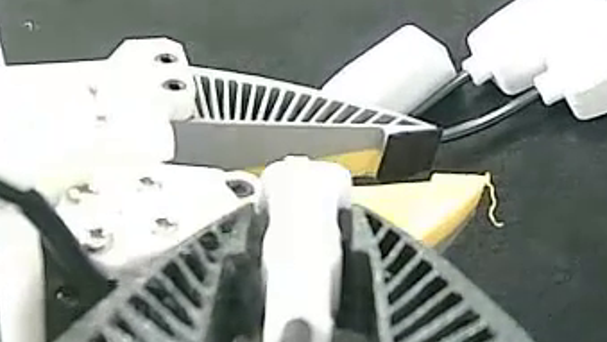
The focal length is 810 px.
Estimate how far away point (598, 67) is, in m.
0.268
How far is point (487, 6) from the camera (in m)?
0.331
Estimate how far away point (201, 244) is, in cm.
11.6
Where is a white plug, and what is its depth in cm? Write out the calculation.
Location: (305, 290)
Opposite edges: (262, 269), (341, 269)
Apparent size = 341 - 262 = 79 px
Actual size: about 1.2 cm
Depth = focal length * actual size / apparent size = 810 * 1.2 / 79 = 12.3 cm
